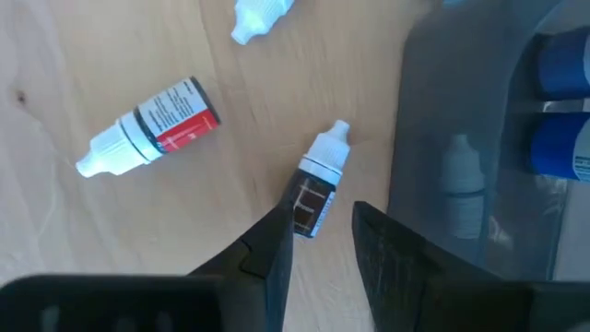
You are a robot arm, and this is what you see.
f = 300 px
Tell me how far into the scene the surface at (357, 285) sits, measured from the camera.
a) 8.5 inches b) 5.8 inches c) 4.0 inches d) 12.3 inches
b)
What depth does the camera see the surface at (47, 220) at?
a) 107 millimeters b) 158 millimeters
a)
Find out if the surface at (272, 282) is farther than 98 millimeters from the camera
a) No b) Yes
a)
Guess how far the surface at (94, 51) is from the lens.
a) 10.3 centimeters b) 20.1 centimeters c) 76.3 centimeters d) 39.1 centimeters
a)
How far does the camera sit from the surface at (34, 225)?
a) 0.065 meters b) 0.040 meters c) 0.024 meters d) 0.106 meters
d)
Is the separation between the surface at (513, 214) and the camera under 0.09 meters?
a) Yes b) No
b)
